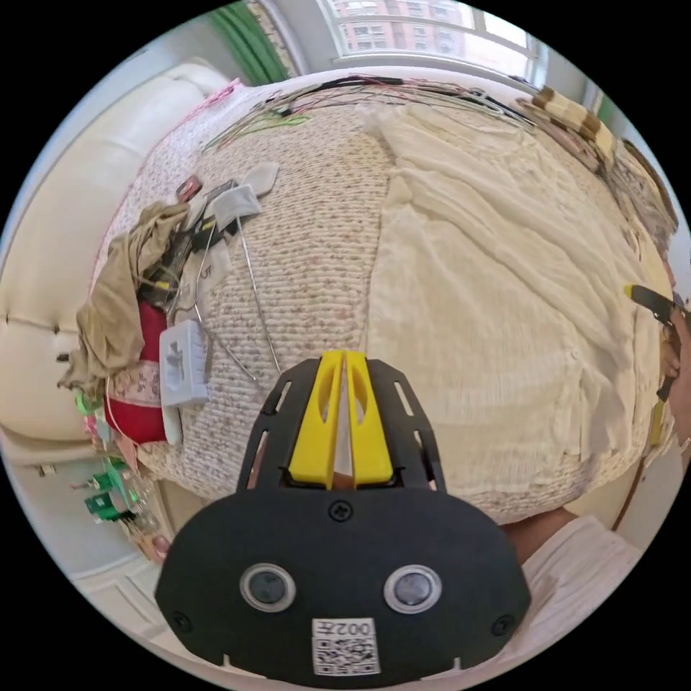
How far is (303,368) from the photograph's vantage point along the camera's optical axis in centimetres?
10.4

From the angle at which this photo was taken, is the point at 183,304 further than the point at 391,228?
Yes

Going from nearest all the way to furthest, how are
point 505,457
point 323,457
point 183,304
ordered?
point 323,457, point 505,457, point 183,304

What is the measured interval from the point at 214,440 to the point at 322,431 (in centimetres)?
29.1

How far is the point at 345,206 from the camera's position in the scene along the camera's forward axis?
0.27m

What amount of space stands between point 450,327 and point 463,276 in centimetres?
7.1

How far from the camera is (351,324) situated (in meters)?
0.24

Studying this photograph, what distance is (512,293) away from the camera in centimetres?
20.8

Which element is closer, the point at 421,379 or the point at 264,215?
the point at 421,379

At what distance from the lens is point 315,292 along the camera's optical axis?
0.844 feet

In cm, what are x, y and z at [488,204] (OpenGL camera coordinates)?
(21.3, 22.9, -21.8)

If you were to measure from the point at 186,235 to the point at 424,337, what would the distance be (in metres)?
0.49

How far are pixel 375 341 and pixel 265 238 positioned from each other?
0.25 meters

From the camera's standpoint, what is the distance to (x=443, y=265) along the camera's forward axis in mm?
224

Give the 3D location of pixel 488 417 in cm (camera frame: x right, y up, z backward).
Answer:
(16.6, -7.7, -20.3)

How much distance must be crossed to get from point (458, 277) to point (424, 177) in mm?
186

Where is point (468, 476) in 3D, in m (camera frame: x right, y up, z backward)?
(0.149, -0.155, -0.202)

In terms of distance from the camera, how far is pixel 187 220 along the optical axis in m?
0.28

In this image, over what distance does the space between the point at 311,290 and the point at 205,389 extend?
222 millimetres

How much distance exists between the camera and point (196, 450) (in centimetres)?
26.1

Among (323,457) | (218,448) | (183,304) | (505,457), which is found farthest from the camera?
(183,304)

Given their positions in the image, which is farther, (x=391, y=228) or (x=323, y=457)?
(x=391, y=228)

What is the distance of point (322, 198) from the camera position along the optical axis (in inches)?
11.11
